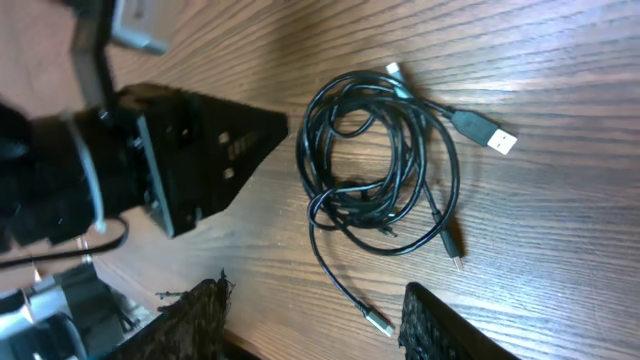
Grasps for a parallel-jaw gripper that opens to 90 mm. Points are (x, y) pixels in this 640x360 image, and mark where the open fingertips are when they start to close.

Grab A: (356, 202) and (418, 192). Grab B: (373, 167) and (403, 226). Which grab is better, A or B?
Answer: B

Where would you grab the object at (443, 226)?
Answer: [[373, 161], [398, 230]]

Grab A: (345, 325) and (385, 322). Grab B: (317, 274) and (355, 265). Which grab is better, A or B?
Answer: B

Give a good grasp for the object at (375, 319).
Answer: [[323, 280], [356, 270]]

